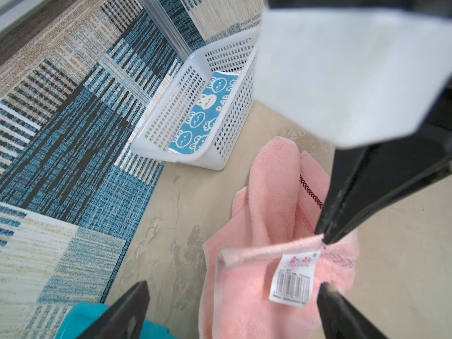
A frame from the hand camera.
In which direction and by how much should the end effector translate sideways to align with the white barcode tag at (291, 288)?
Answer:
right: 1.7 inches
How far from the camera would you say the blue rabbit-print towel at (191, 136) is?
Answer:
19.0 inches
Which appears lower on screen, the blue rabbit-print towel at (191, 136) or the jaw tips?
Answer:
the jaw tips
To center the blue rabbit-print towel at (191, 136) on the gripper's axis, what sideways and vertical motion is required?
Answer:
left: 3.9 inches, down: 2.7 inches
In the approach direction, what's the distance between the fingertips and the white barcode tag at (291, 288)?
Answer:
0.9 inches
